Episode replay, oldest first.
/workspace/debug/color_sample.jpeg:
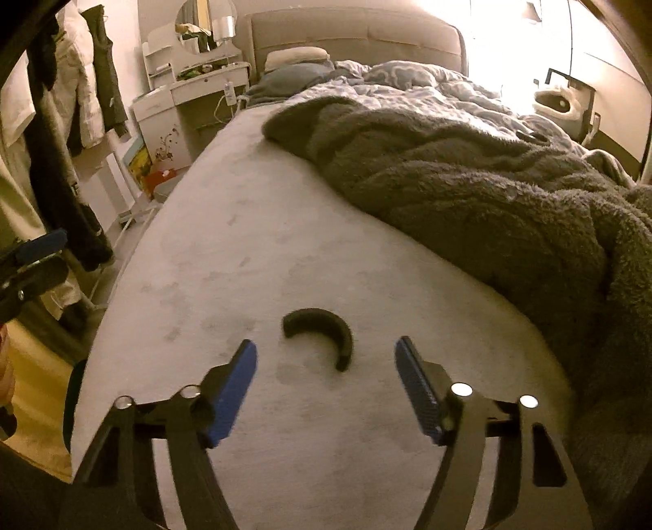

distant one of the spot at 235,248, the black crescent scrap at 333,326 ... The spot at 235,248.
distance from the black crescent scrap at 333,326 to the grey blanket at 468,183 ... 16 cm.
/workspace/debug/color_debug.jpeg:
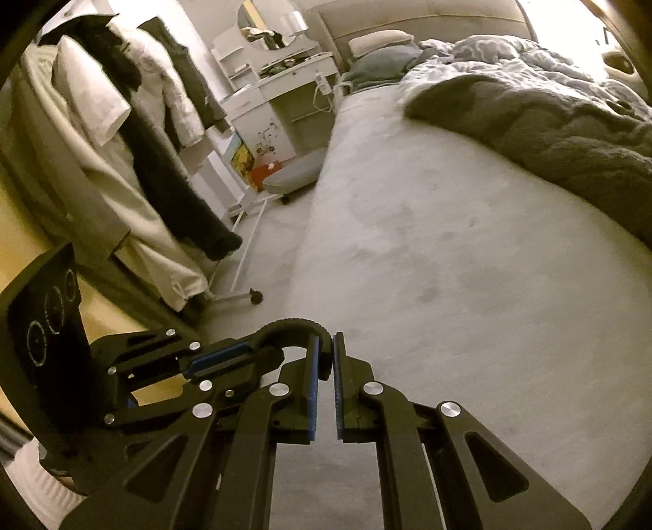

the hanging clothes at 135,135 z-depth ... 41 cm.
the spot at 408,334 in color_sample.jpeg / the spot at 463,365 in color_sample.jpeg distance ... 5 cm.
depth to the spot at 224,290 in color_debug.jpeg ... 100 cm.
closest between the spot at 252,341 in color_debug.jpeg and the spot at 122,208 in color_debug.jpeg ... The spot at 252,341 in color_debug.jpeg.
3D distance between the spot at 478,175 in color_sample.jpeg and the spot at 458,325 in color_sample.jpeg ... 13 cm.
